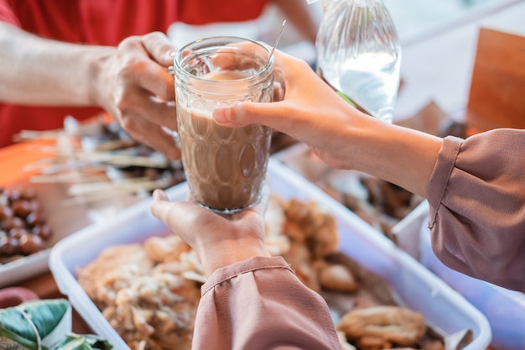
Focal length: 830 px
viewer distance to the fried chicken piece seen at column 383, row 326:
776 mm.
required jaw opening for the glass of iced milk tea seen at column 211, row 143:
74 mm.
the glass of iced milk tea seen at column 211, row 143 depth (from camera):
672 mm.
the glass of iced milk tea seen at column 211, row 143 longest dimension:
143 mm.
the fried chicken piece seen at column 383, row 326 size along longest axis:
82 mm.
